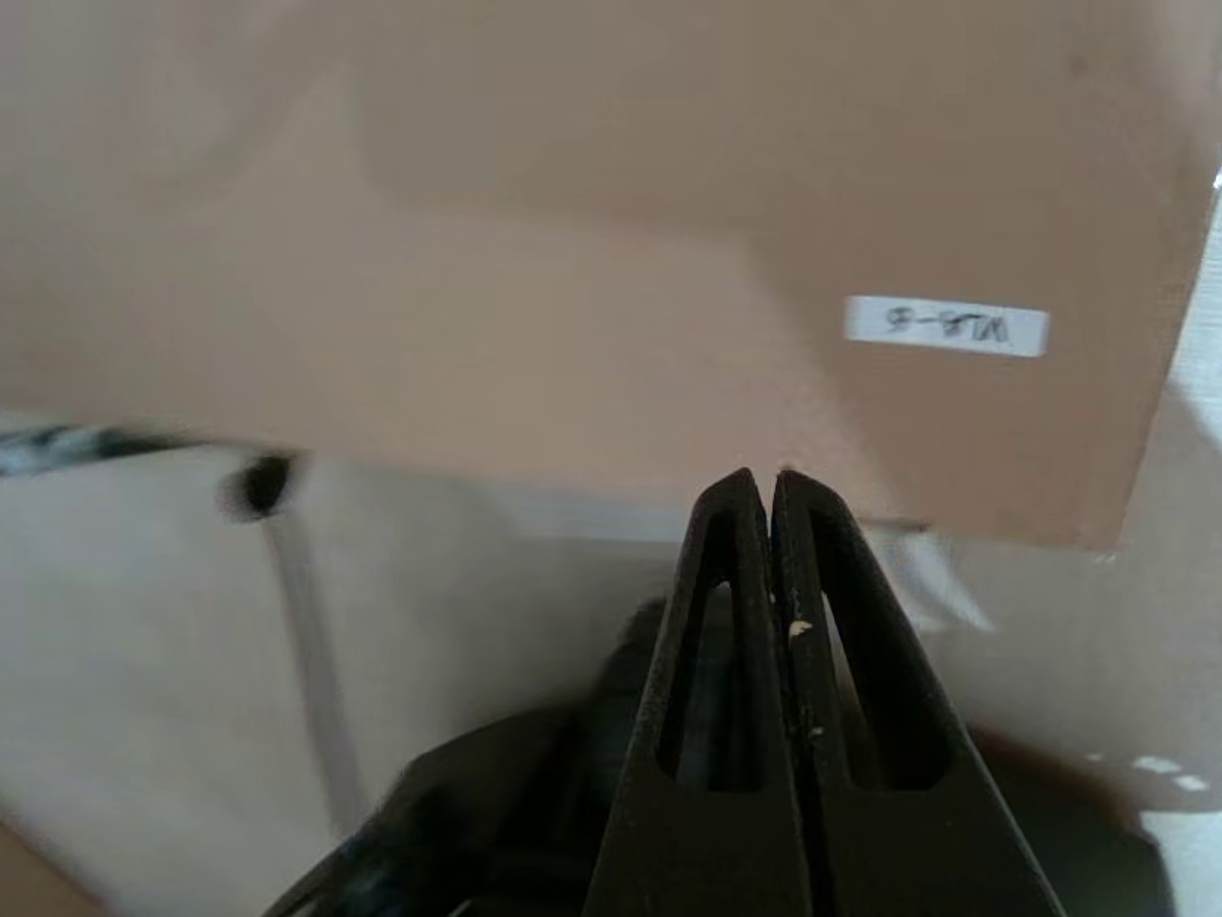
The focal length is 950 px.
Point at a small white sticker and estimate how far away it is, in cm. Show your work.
Position in the image: (945, 325)
Edge pixels: (845, 315), (1049, 336)
Apparent span = sqrt((1049 - 845)^2 + (336 - 315)^2) = 205 px
Physical span: about 4.5 cm
Distance = focal length * physical span / apparent span = 950 * 4.5 / 205 = 20.9 cm
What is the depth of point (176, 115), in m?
0.225
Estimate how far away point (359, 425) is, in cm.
27.0
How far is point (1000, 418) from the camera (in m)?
0.220
